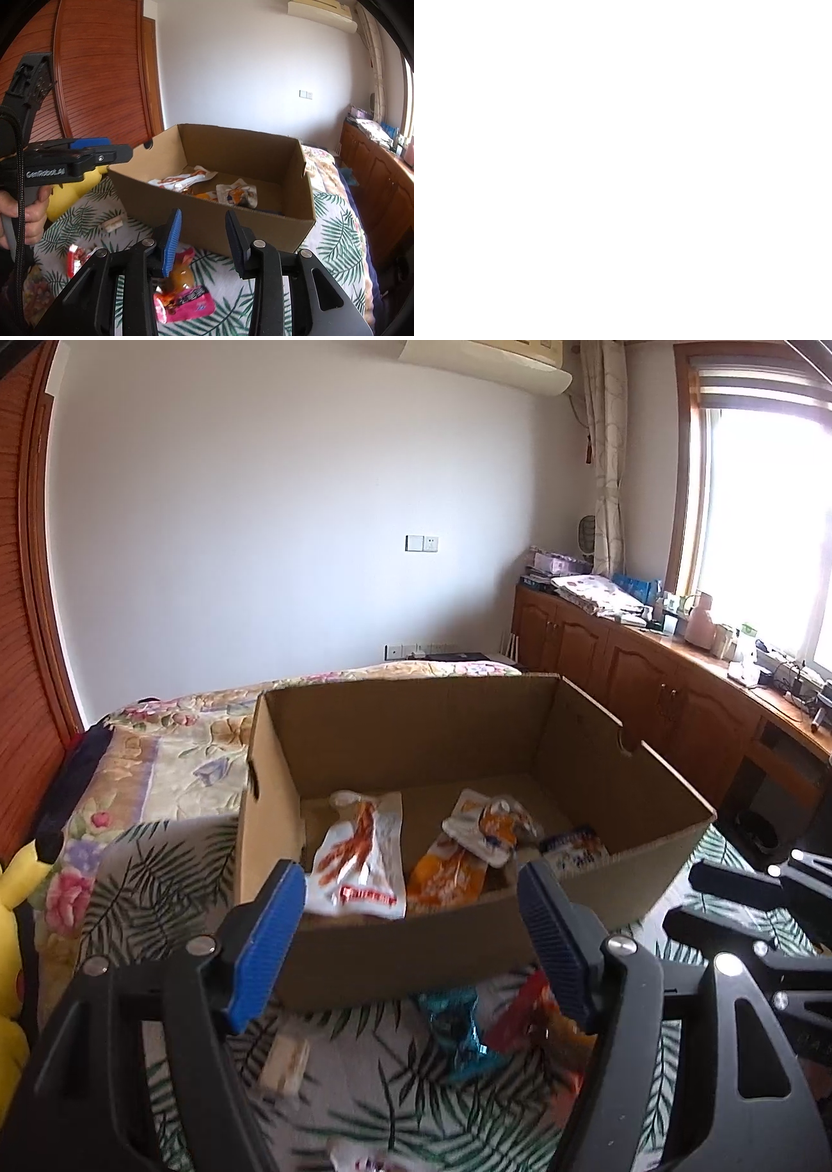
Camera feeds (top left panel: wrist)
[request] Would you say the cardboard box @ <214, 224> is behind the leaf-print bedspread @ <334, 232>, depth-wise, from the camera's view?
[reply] no
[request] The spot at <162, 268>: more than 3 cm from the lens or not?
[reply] yes
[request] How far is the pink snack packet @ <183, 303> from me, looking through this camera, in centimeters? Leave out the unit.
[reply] 15.4
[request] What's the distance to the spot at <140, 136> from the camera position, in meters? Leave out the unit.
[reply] 1.157
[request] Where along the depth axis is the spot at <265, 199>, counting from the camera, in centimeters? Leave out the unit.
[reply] 32.0
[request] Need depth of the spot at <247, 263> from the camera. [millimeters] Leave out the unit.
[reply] 66
